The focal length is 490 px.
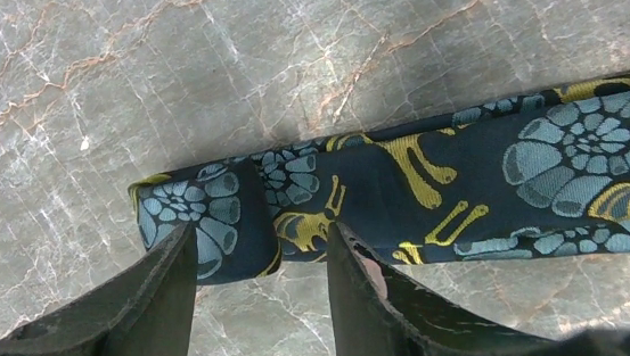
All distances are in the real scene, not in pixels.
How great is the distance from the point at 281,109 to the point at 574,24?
90 millimetres

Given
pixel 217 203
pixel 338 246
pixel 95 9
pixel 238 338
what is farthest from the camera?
pixel 238 338

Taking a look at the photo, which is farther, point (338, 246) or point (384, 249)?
point (384, 249)

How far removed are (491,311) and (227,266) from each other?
0.291 ft

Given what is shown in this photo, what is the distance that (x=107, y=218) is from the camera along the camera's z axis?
0.207 m

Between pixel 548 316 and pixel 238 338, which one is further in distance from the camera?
pixel 238 338

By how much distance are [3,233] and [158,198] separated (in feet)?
0.438

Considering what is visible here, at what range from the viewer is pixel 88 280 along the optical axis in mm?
221

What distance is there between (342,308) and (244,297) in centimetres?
9.0

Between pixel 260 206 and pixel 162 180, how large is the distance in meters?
0.035

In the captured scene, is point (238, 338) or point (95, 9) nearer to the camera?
point (95, 9)

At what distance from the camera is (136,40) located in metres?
0.180

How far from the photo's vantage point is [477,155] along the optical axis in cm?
13.7

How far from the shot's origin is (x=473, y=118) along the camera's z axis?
14.2 cm

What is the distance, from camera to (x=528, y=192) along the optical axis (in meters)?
0.135

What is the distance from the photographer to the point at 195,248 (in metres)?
0.135

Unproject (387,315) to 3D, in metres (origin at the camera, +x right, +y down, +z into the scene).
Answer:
(0.012, 0.023, 0.082)

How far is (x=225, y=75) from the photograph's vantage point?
174 mm

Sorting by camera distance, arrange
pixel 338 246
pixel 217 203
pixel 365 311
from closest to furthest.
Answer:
pixel 365 311
pixel 338 246
pixel 217 203

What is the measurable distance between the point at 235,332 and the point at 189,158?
0.247ft

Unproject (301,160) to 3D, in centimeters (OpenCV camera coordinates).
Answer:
(-0.5, -0.6, 16.3)

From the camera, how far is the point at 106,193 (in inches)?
8.03

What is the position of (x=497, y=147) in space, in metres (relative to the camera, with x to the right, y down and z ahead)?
(0.047, -0.008, 0.135)
